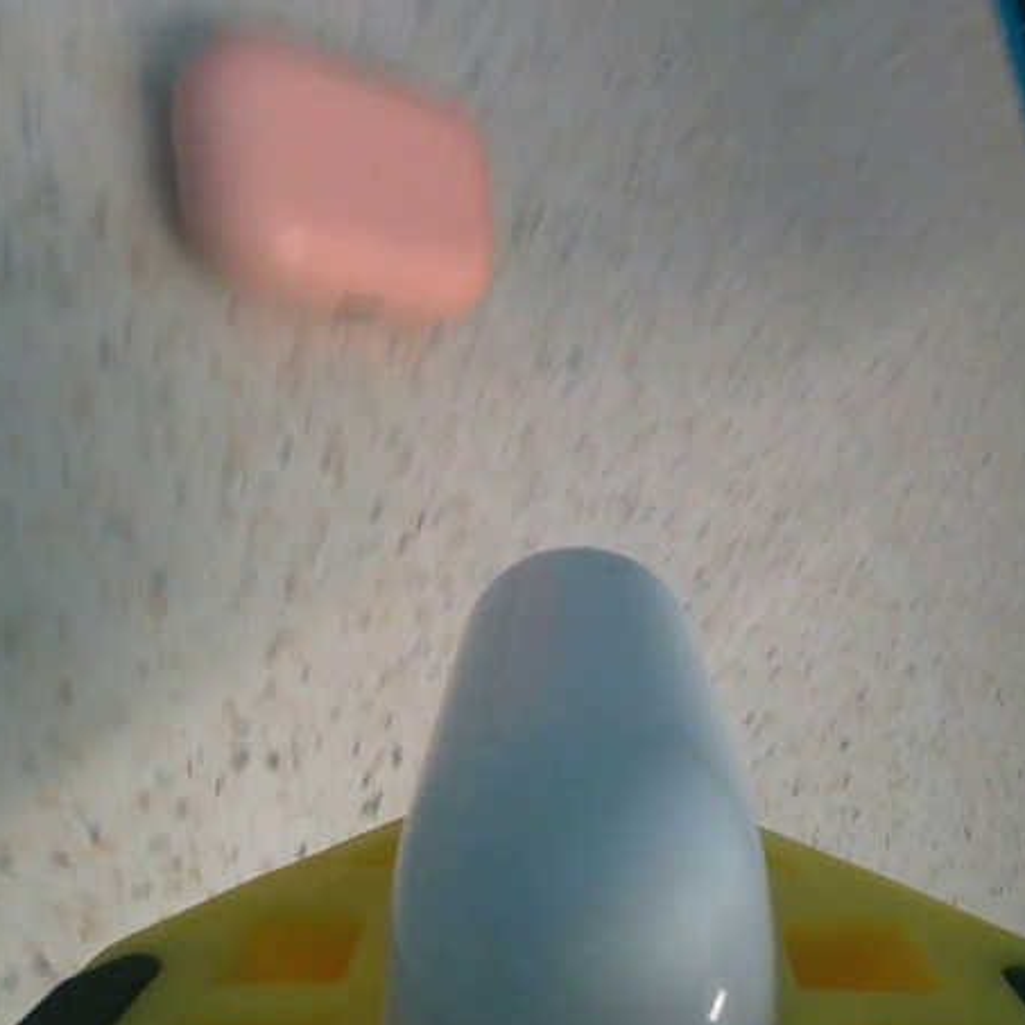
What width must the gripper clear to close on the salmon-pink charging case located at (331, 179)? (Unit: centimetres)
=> 6 cm
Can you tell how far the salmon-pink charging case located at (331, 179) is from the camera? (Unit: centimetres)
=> 15 cm
